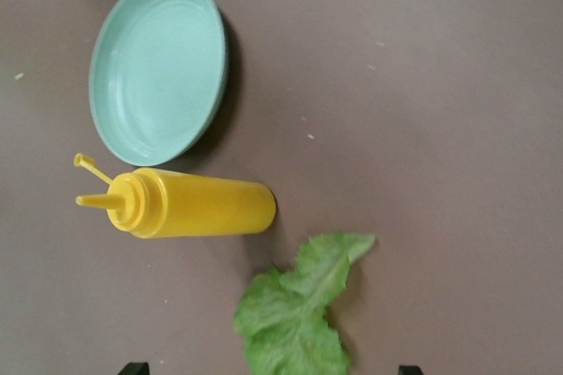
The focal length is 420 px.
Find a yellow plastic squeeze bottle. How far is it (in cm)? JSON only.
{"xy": [151, 202], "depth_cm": 26.7}
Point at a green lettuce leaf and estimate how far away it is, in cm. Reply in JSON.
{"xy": [294, 352], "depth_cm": 37.2}
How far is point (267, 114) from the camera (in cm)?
39.8
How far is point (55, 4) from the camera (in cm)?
56.8
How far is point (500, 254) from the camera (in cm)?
30.0
